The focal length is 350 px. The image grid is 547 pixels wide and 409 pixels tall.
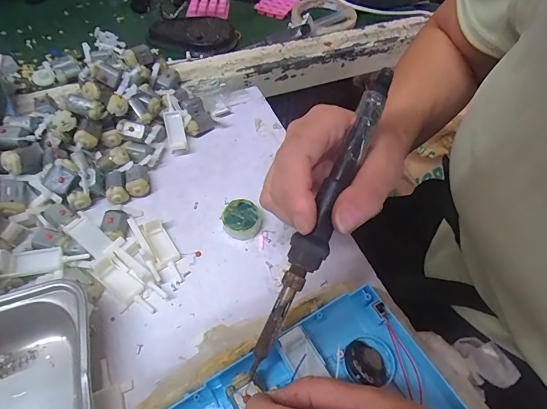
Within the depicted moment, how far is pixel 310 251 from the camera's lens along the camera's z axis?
0.636 feet

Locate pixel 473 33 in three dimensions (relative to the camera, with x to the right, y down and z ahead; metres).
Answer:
(0.172, -0.147, 0.302)

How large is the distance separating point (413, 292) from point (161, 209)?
0.250 metres

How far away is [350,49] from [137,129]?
0.978 ft

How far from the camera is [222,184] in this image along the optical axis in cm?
34.0

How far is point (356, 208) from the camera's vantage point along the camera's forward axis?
0.630 feet

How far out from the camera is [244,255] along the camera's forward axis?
296 mm

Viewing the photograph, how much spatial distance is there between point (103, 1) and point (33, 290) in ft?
1.625

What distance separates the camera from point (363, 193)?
0.194 metres

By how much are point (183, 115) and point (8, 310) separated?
22.1 cm

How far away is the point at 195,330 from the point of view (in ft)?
0.849

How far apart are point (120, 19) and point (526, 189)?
0.541 meters

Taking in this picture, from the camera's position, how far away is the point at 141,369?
0.794 ft

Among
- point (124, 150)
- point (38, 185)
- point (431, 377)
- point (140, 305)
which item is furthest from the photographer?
point (124, 150)

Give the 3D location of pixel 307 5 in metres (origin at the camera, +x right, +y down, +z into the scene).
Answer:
(0.052, -0.306, 0.540)

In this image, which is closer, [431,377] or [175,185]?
[431,377]

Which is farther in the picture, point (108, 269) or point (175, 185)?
point (175, 185)

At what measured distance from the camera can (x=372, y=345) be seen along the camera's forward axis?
224mm

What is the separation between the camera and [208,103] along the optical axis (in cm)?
39.3

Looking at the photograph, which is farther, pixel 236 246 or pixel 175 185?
pixel 175 185

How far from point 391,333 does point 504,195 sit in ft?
0.367

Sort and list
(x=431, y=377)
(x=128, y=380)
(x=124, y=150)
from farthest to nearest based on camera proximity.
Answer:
(x=124, y=150) → (x=128, y=380) → (x=431, y=377)

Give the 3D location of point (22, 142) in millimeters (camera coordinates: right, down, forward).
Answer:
(-212, -52, 296)
